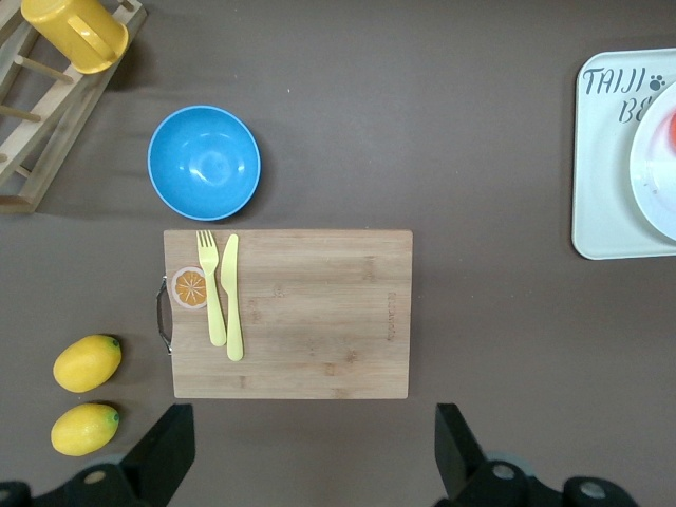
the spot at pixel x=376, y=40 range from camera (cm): 51
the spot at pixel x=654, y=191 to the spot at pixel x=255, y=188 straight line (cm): 52
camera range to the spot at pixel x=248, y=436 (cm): 59
